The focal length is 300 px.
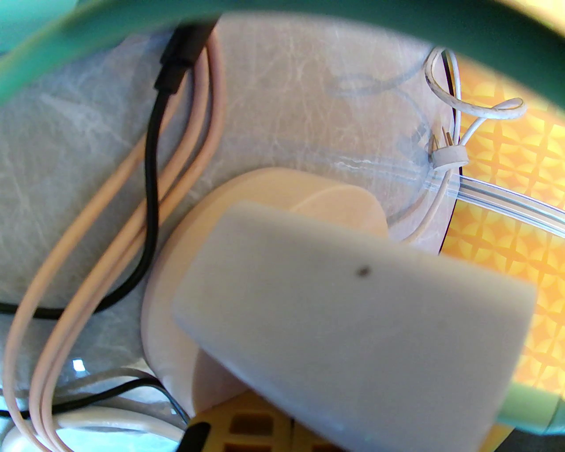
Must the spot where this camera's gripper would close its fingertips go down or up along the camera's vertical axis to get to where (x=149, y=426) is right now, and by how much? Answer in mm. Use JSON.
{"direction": "down", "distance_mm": 24}

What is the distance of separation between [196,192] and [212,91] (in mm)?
29

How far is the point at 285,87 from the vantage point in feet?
0.301

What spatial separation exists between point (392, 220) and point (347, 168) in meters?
0.085

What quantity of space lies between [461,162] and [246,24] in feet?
0.727

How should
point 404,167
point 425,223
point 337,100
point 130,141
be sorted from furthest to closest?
point 425,223 → point 404,167 → point 337,100 → point 130,141

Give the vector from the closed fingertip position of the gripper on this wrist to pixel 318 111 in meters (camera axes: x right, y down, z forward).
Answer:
(0.019, -0.095, 0.017)

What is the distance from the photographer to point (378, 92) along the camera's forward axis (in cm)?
13.8

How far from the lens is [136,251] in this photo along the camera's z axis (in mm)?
66

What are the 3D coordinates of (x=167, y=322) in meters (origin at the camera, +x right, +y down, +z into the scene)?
(-0.029, 0.021, 0.068)

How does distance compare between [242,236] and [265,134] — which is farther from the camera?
[265,134]

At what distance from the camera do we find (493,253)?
42.6 cm

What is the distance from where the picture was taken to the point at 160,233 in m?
0.075

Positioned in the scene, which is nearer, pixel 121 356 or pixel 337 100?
pixel 121 356

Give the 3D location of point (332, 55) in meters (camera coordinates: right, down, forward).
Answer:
(0.020, -0.074, 0.103)

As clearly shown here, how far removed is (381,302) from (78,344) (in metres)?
0.077

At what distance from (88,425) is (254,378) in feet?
0.226

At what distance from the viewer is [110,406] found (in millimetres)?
73

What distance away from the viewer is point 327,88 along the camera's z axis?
0.352 ft

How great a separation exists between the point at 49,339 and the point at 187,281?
0.040m

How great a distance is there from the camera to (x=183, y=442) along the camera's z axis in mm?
52

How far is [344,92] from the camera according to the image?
0.383ft

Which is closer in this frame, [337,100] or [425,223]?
[337,100]

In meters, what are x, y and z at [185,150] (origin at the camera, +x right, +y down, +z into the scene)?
(-0.025, -0.022, 0.071)

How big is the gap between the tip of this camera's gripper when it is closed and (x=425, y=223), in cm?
24.1

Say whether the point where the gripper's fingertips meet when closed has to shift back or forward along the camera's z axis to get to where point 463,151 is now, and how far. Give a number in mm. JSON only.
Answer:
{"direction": "forward", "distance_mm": 121}

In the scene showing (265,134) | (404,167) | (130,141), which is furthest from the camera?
(404,167)
